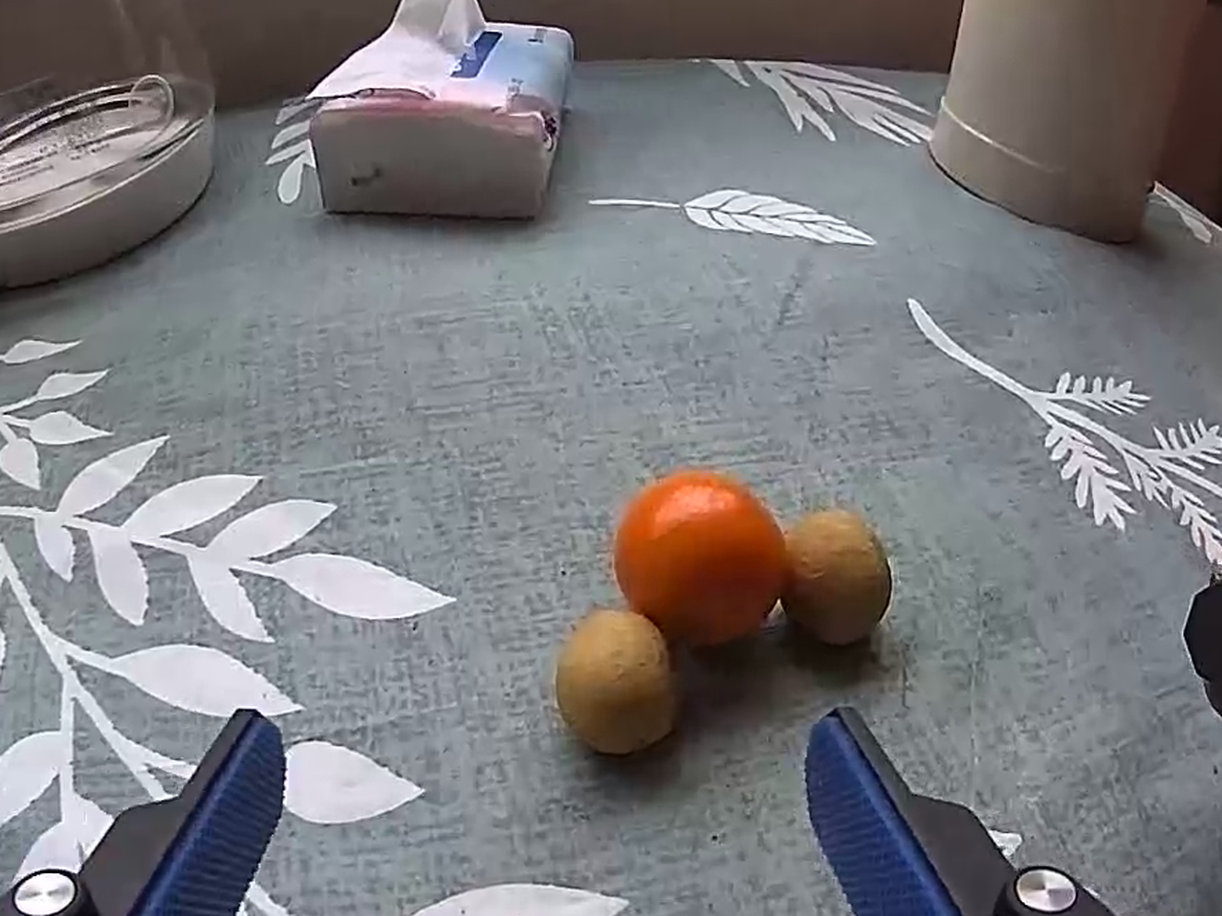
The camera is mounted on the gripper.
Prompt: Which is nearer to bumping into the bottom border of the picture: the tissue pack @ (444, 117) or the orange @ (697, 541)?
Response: the orange

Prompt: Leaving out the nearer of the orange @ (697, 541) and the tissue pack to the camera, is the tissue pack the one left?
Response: yes

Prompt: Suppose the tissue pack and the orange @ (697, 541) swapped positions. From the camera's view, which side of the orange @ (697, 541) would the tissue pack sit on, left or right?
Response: right

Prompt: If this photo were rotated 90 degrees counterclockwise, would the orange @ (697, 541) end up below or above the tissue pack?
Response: above

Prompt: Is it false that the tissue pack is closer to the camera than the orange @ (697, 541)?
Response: yes

